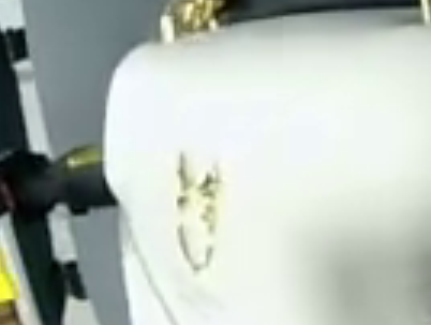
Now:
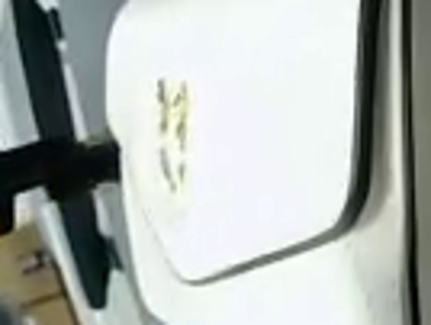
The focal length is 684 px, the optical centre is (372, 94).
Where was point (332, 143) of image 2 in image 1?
[420, 262]
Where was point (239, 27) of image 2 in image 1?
[291, 134]
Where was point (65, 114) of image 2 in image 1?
[20, 130]
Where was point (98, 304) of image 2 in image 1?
out of view
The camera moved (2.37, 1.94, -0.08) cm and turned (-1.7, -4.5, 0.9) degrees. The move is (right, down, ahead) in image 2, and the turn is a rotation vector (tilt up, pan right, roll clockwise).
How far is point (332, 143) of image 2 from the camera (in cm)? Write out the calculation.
In image 1: (420, 262)
Lens distortion: too large to triangulate
Estimated depth ≈ 11.8 cm
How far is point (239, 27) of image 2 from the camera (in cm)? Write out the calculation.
In image 1: (291, 134)
Lens distortion: small
Corrected for the turn = (291, 134) rotated by (1.7, 4.5, -0.9) degrees = (346, 114)
Disparity in x = 346 - 239 = 107 px
Pixels from centre = 346 - 372 = -26 px
Depth = (focal length × move right - pixels from centre × move ahead) / disparity = (684 × 2.37 - (-26) × (-0.08)) / 107 = (1621.08 - 2.08) / 107 = 1619 / 107 = 15.1 cm
